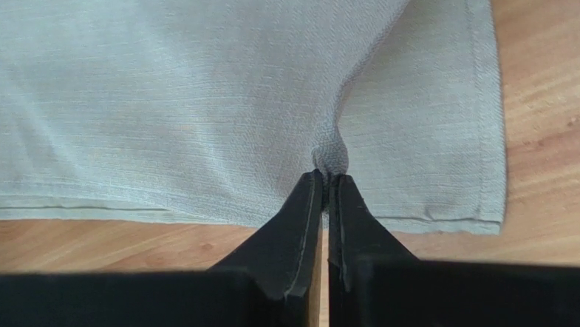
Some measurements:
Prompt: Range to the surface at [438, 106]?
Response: 214mm.

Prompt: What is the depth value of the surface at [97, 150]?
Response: 302mm.

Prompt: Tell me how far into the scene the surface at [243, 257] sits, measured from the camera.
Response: 86mm.

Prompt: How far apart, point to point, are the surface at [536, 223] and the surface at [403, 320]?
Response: 216mm.

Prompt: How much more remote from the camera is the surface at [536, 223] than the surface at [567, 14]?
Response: 42mm.

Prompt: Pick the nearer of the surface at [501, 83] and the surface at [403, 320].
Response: The surface at [403, 320].

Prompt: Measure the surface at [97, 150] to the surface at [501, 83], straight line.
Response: 235mm.

